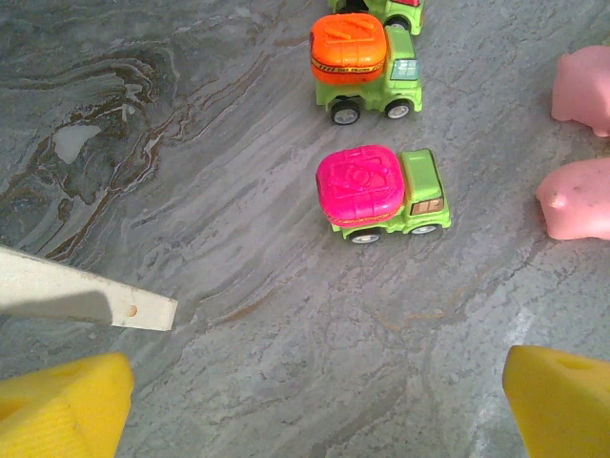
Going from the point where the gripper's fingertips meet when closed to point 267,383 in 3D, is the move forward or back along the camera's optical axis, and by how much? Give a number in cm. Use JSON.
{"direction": "forward", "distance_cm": 4.4}

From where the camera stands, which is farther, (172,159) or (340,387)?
(172,159)

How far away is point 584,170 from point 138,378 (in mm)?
180

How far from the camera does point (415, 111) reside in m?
0.164

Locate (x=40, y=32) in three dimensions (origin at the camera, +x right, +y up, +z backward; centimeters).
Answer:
(-13.8, 10.1, -19.0)

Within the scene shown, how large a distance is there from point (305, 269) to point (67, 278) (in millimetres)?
85

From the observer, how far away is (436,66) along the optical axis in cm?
17.8

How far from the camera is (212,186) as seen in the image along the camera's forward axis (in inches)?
6.35

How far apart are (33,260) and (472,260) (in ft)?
0.464

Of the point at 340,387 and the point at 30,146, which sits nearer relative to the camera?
the point at 340,387

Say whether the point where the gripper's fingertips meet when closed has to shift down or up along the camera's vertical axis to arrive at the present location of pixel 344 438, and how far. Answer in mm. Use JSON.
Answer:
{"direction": "down", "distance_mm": 38}

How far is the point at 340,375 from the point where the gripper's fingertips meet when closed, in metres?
0.049

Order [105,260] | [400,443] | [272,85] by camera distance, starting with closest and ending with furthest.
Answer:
1. [400,443]
2. [105,260]
3. [272,85]

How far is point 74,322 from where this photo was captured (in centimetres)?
14.4

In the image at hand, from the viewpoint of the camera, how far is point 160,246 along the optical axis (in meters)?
0.153

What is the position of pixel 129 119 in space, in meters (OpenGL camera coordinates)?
(-0.084, 0.051, -0.173)

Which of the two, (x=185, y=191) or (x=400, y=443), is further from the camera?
(x=185, y=191)

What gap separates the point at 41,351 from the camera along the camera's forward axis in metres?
0.142

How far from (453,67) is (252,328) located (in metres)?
0.151

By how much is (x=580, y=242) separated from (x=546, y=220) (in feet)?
0.073

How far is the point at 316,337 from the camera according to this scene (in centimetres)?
14.1

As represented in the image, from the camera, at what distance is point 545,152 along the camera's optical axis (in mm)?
163

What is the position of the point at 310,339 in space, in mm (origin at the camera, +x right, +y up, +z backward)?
(0, -41, -141)

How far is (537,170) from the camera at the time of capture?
16.0 cm

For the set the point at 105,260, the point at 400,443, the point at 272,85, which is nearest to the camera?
the point at 400,443

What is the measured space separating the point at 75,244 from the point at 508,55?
0.706ft

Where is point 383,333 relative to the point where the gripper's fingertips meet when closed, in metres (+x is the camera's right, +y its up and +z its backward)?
(0.027, -0.004, -0.048)
